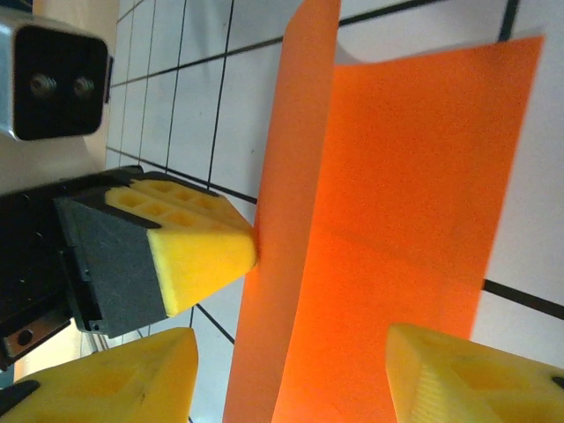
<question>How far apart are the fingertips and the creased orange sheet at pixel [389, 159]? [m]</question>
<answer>0.090</answer>
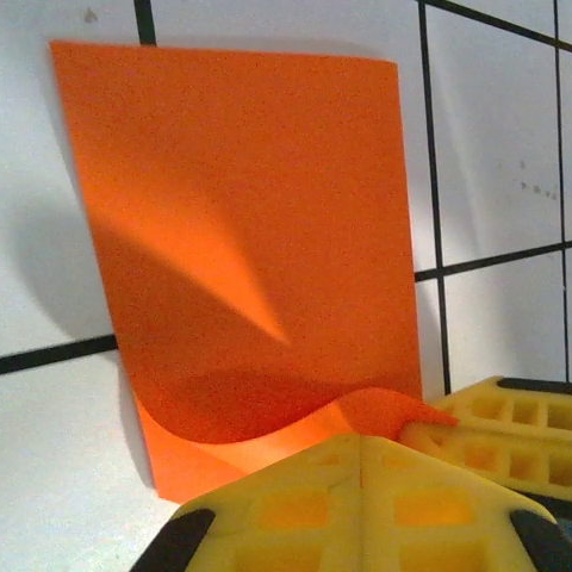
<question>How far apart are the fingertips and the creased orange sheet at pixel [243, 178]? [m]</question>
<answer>0.077</answer>
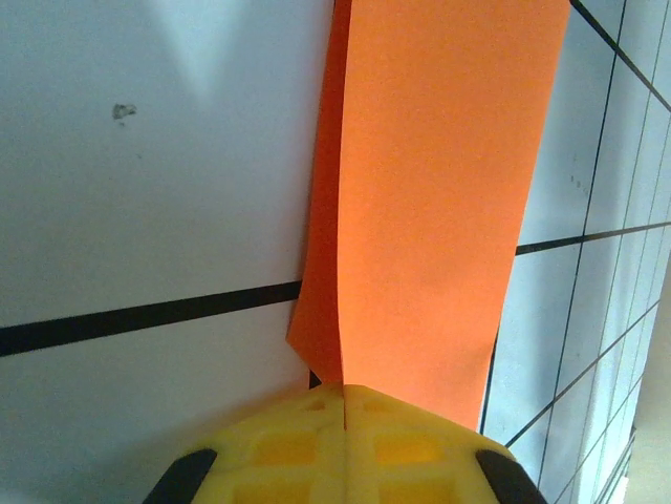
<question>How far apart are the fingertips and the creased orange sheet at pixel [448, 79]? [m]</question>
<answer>0.087</answer>
